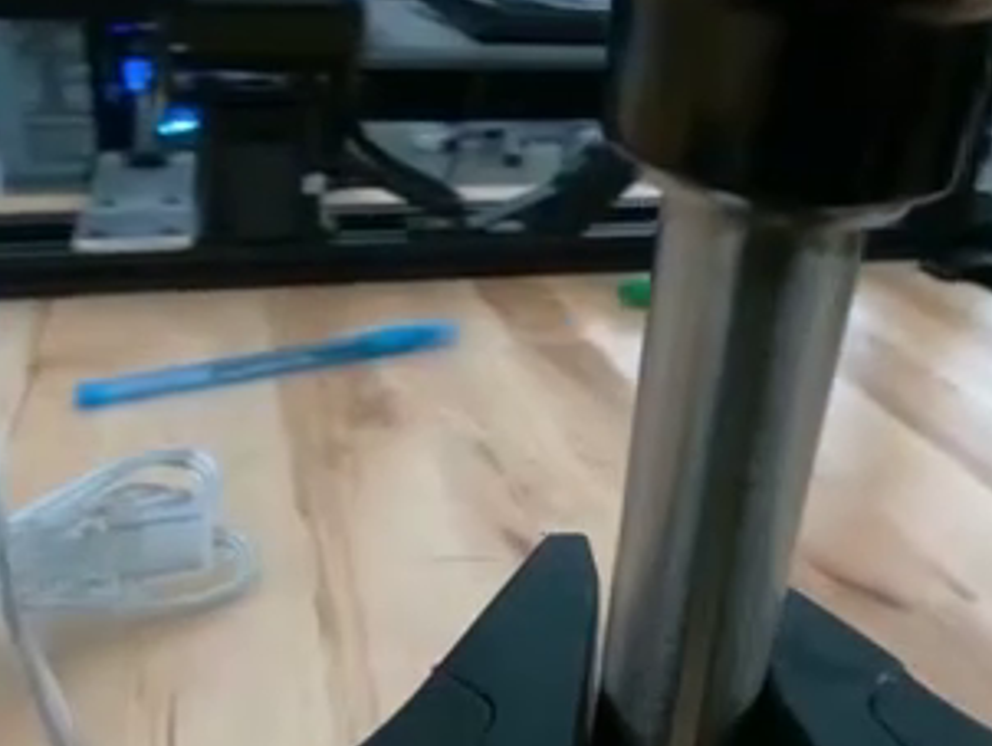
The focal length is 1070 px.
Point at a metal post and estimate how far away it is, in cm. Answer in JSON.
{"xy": [753, 264], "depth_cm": 6.2}
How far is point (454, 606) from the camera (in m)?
0.266
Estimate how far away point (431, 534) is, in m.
0.294
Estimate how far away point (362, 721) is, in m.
0.227
